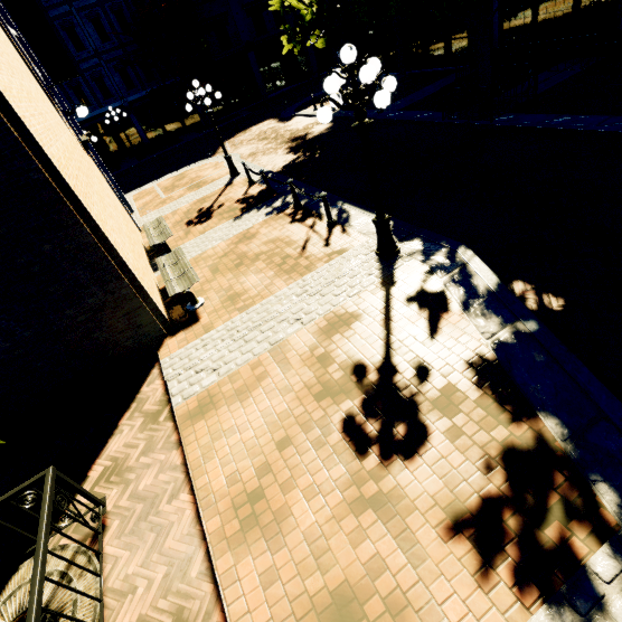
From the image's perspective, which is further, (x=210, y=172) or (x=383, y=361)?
(x=210, y=172)

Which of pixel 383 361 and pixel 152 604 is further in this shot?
pixel 383 361

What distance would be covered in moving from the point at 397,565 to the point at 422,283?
4267mm

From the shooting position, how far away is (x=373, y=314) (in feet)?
20.3

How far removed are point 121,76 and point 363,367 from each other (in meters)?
30.3

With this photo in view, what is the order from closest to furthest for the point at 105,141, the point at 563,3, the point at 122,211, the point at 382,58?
the point at 122,211 → the point at 563,3 → the point at 382,58 → the point at 105,141

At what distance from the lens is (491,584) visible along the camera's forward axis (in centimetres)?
326

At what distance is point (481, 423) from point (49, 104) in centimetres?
1213

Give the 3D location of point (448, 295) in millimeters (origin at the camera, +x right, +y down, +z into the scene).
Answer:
(2280, -264, 6007)

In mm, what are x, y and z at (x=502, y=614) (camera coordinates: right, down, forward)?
(1586, 2505, 3108)

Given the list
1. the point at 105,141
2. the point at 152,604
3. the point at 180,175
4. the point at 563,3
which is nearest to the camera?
the point at 152,604

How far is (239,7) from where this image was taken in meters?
26.1

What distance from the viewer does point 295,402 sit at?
5300mm

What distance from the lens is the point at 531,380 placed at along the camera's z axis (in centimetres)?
448

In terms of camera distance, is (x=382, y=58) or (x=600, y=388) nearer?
(x=600, y=388)

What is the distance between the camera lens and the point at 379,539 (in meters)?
3.74

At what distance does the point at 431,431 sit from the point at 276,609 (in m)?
2.42

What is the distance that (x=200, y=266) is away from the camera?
9.56m

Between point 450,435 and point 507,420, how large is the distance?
668 mm

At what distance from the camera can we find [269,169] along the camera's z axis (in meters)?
14.8

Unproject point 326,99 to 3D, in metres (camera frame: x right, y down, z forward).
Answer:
(0.23, -3.21, 5.28)

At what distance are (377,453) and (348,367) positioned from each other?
142cm

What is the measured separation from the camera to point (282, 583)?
12.2 ft
